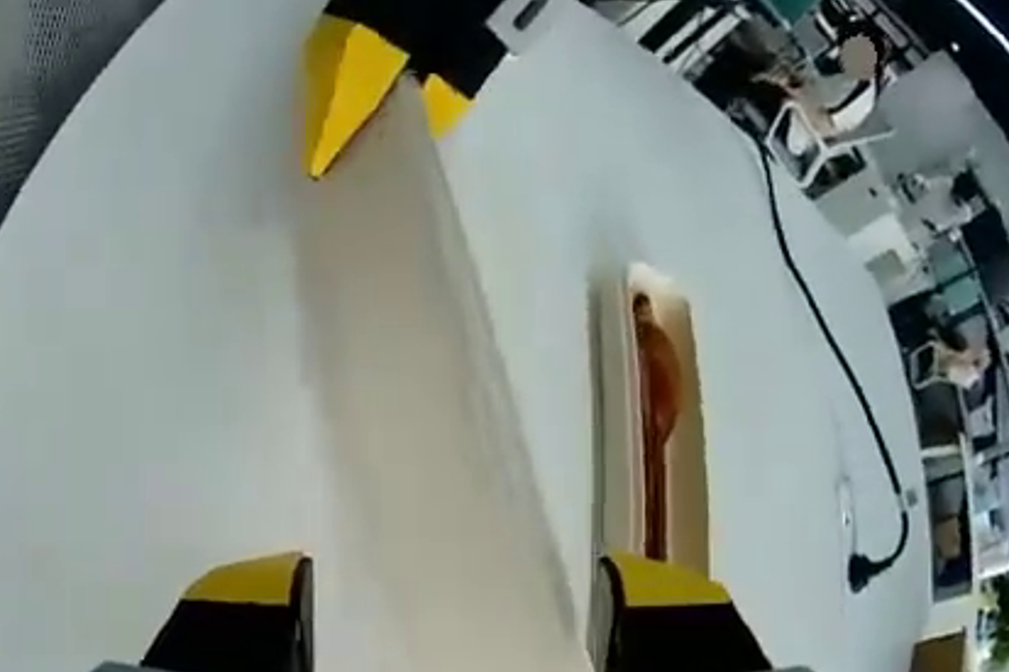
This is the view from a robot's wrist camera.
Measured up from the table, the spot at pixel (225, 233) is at 0.0 cm.
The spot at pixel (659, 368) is 1.7 cm above the table.
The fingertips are 4.0 cm off the table.
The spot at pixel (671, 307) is 1.9 cm above the table.
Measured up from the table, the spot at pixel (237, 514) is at 0.0 cm.
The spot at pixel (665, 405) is 1.7 cm above the table.
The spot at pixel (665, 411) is 1.6 cm above the table.
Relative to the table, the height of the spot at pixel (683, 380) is 1.9 cm.
